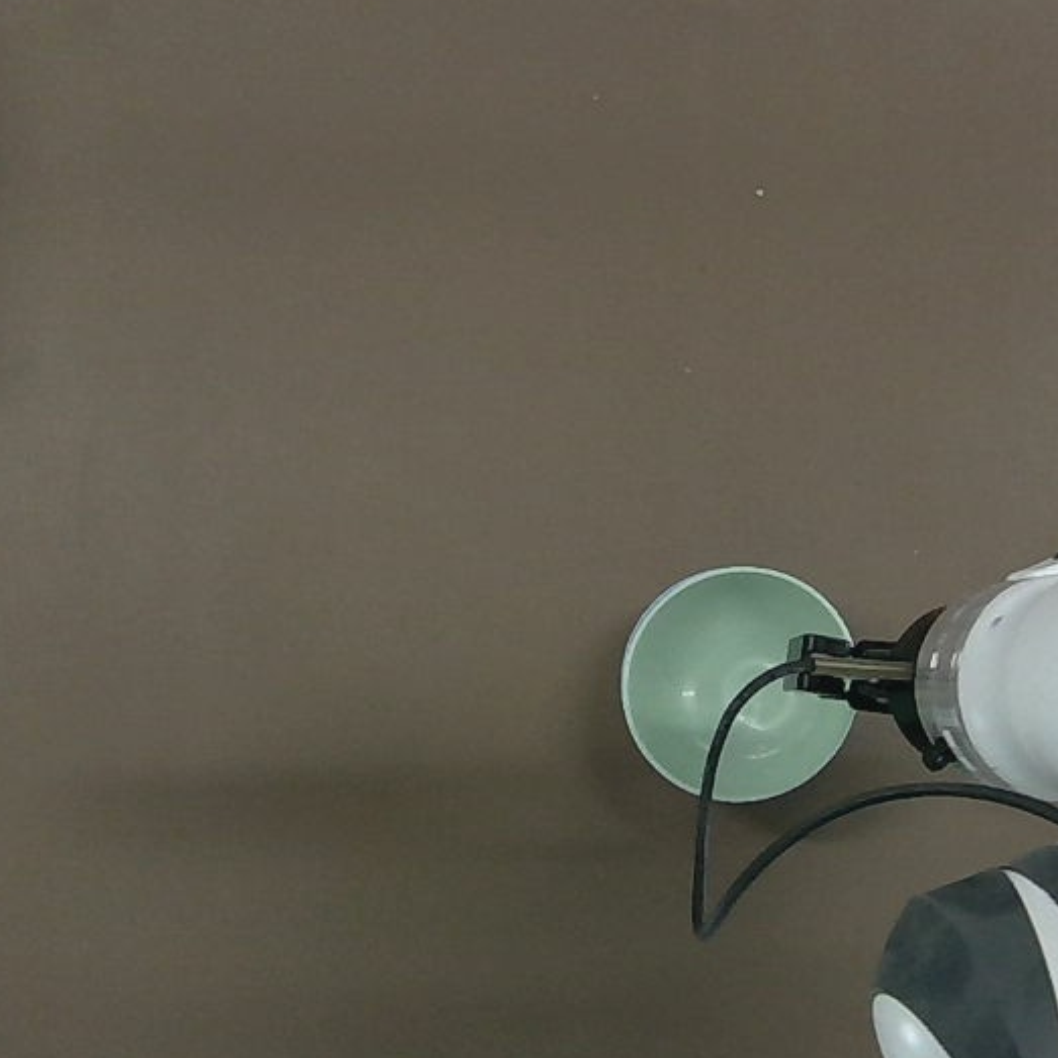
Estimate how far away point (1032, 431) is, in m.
0.873
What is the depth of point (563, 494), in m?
0.870
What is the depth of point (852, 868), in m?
0.839
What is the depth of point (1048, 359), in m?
0.876
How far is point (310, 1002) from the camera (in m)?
0.834
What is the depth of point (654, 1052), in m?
0.823
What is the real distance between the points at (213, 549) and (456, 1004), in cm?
31.7
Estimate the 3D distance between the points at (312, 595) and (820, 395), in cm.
34.0
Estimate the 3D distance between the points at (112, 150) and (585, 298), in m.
0.319
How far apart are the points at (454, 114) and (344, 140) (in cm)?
7.2
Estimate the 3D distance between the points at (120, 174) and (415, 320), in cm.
21.2
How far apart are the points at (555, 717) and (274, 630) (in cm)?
18.1
